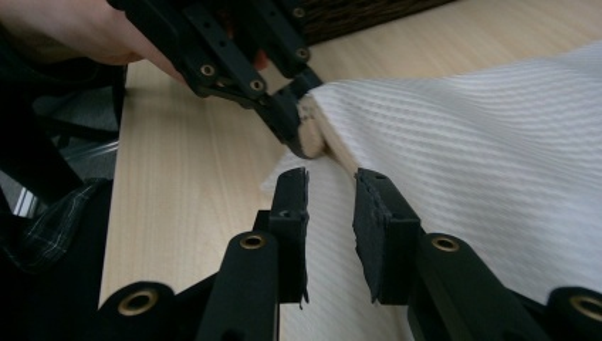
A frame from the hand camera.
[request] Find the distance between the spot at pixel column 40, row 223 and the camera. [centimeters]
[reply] The spot at pixel column 40, row 223 sits about 30.5 cm away.
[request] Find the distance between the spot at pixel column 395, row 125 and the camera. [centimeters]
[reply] The spot at pixel column 395, row 125 sits about 14.8 cm away.
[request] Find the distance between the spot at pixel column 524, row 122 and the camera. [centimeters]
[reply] The spot at pixel column 524, row 122 sits about 17.6 cm away.
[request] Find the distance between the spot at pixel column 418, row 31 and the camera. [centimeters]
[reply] The spot at pixel column 418, row 31 sits about 26.2 cm away.
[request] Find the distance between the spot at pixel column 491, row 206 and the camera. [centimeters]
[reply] The spot at pixel column 491, row 206 sits about 12.9 cm away.
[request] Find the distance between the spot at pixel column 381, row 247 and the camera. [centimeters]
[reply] The spot at pixel column 381, row 247 sits about 7.3 cm away.
